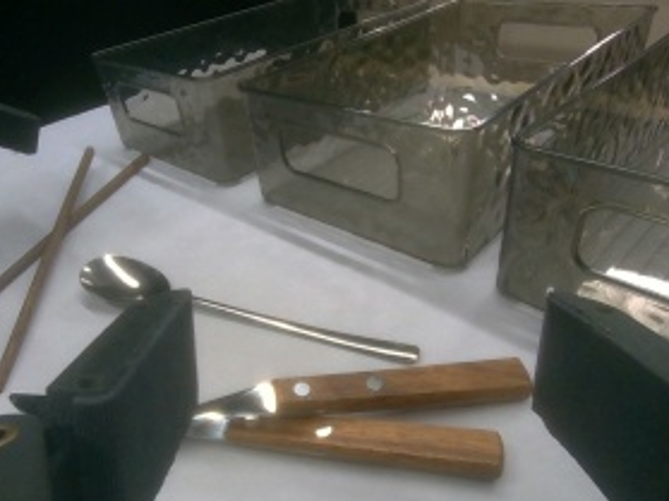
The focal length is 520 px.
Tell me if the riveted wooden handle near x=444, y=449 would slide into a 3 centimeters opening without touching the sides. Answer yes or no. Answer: Yes.
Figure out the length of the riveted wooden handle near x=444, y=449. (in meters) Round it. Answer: Approx. 0.10 meters.
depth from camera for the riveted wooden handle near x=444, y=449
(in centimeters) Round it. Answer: Approx. 18 centimeters.
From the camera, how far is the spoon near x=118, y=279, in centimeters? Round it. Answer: Approx. 28 centimeters.
